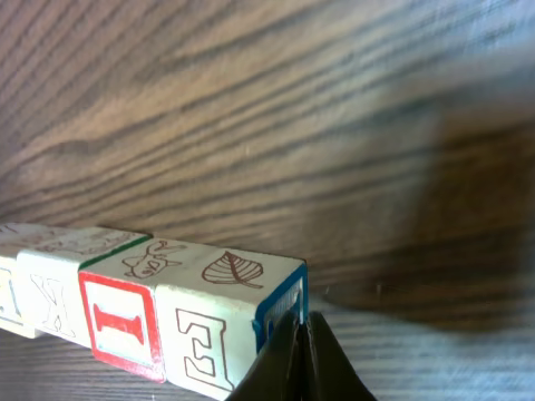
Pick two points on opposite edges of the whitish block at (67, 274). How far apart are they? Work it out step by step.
Real size ≈ 3.8 cm
Edges: (39, 328), (92, 227)
Size in the image = √((92 - 39)² + (328 - 227)²) = 114 px
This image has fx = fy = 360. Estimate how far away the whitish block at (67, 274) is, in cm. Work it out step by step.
Depth = focal length · real size / size in the image = 360 · 3.8 / 114 = 12.0 cm
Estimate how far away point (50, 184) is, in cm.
14.9
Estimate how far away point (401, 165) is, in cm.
8.9
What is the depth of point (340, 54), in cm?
8.9
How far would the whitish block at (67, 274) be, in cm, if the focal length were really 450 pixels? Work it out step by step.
Depth = focal length · real size / size in the image = 450 · 3.8 / 114 = 15.0 cm
